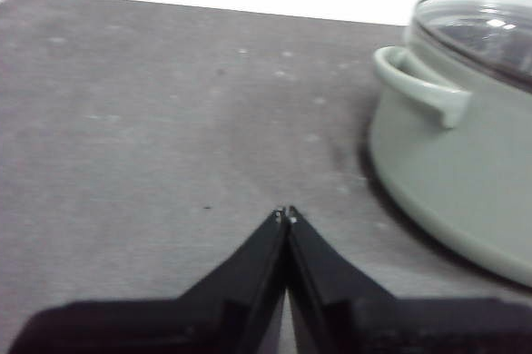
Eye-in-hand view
sideways alignment to the steamer @ [479, 145]: Right by 11.3 cm.
